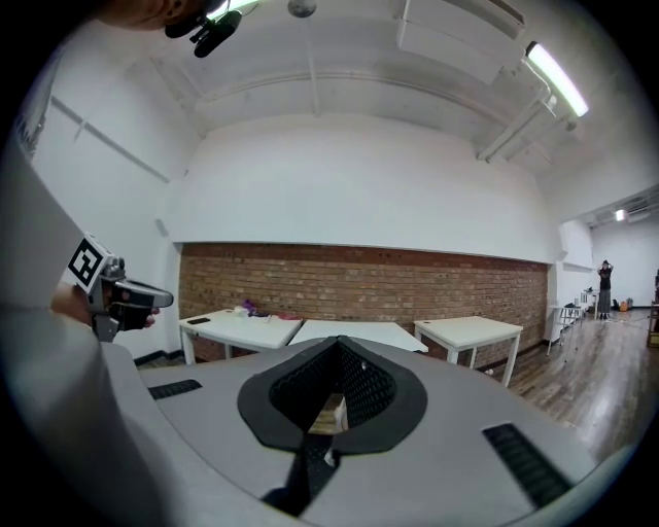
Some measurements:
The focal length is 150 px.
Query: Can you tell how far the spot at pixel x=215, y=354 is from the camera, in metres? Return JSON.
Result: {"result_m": 1.295}
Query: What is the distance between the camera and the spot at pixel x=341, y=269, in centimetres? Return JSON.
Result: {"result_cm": 139.1}
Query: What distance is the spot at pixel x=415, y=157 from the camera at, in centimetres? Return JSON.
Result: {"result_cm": 136.5}
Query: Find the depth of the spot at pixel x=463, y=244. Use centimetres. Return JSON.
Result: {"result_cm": 127.0}
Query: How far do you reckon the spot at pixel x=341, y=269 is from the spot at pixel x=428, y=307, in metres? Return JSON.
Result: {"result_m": 0.918}
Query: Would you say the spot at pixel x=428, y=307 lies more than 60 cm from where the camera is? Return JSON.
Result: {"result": true}
